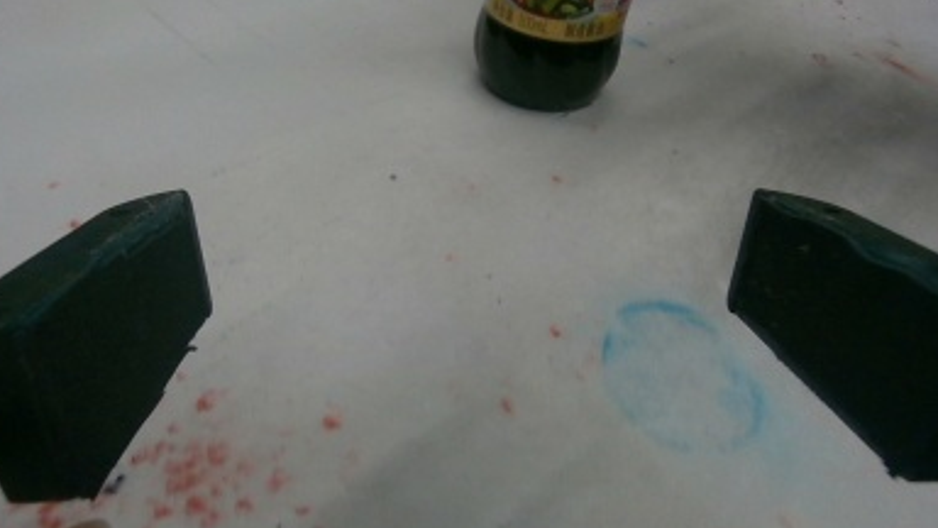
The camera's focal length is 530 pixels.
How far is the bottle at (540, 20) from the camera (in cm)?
22.0
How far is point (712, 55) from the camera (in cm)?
29.2
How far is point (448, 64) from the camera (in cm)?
26.1
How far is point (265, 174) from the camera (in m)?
0.195
